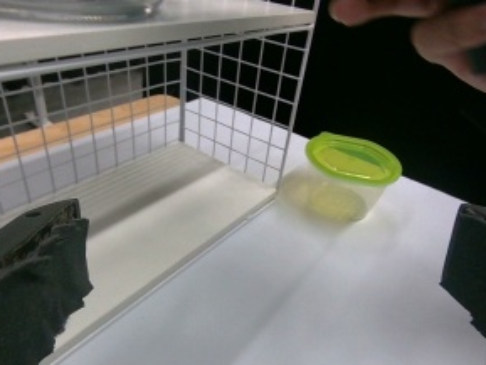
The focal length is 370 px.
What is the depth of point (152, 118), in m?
0.559
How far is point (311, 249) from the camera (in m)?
0.362
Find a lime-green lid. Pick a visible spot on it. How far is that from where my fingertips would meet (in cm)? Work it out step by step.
Where the fingertips would meet: pixel (261, 226), depth ≈ 11.4 cm
Lime-green lid: pixel (347, 157), depth ≈ 41.9 cm
Ahead = object depth − fingertip depth = 41.9 − 11.4 = 30.5 cm
Right of the fingertips ≈ 12.4 cm
Down from the fingertips ≈ -5.9 cm
Distance = √(ahead² + right² + down²) = √(30.5² + 12.4² + (-5.9)²) = 33.4 cm
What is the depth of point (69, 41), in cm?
15.4
